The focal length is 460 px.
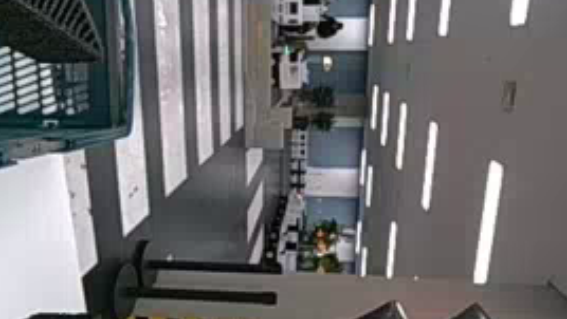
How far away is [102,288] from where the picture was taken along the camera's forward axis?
2.330 meters

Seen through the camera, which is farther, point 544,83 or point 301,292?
point 544,83

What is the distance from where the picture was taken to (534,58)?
353.8cm

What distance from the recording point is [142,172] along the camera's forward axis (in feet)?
9.367

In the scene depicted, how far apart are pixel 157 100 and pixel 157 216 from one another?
793 millimetres

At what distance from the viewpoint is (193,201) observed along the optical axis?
4073mm

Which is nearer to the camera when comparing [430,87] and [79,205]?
[79,205]

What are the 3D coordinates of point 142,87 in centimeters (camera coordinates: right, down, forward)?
(-86.5, -44.0, 282.5)

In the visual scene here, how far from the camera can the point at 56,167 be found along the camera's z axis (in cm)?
59.7

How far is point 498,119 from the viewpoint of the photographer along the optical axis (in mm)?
4168

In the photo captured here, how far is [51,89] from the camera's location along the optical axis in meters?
0.457

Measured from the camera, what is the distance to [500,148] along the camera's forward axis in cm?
409.1

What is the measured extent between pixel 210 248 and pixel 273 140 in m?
2.546

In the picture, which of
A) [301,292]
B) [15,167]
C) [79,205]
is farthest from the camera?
[301,292]

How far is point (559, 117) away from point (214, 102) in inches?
120.30

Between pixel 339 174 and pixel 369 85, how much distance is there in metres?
2.573

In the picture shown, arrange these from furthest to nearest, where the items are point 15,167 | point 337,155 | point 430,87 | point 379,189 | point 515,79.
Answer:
point 337,155 > point 379,189 > point 430,87 > point 515,79 > point 15,167

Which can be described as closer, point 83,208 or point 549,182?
point 83,208

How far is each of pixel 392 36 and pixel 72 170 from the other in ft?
29.792

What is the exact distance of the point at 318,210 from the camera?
13.283 meters

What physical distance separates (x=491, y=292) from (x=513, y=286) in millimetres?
204

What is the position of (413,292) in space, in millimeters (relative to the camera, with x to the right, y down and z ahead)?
(845, 871, 2960)

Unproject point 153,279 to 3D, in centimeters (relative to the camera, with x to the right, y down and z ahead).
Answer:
(-86.4, 80.1, 297.5)
